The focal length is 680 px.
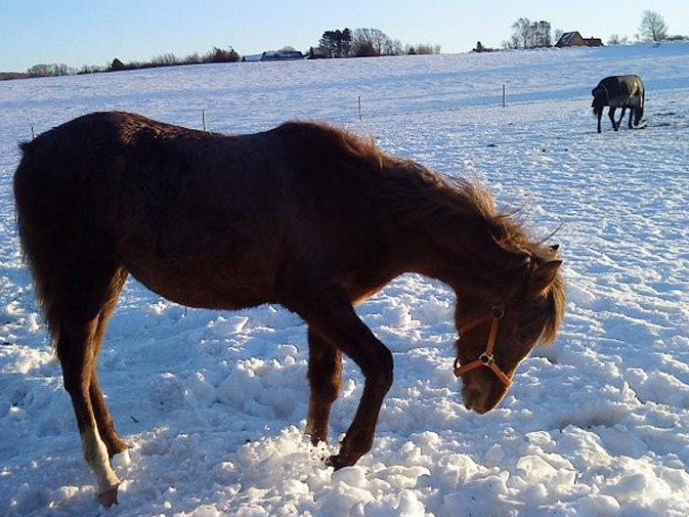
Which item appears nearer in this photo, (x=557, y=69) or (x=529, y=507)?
(x=529, y=507)

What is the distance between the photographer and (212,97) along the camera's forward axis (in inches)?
1187

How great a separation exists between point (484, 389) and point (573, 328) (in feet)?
7.44

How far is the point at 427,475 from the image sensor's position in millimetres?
3175

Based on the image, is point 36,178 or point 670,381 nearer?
point 36,178

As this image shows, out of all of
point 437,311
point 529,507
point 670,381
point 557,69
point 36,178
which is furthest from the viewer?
point 557,69

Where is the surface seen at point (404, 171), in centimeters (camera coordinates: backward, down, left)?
(-328, -42, -29)

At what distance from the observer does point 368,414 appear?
10.1ft

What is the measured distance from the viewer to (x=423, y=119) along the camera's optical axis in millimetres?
21958

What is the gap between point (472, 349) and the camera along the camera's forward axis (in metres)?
3.24

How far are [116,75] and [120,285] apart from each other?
40636mm

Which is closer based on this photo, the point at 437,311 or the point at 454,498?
the point at 454,498

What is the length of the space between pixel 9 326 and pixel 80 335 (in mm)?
2603

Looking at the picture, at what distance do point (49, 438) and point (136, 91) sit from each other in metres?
31.1

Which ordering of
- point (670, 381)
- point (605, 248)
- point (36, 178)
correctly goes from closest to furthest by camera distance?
point (36, 178), point (670, 381), point (605, 248)

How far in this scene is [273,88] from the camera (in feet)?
107

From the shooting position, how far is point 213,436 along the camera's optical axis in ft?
12.4

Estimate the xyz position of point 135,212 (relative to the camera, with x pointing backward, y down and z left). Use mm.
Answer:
(-3348, -226, 1024)

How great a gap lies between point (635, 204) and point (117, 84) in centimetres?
3200

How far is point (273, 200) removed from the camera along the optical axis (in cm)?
322

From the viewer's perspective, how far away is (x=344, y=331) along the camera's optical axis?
3073mm

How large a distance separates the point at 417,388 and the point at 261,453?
1179mm

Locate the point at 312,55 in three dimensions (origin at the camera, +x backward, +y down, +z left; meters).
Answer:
(-54.94, -16.35, 2.56)
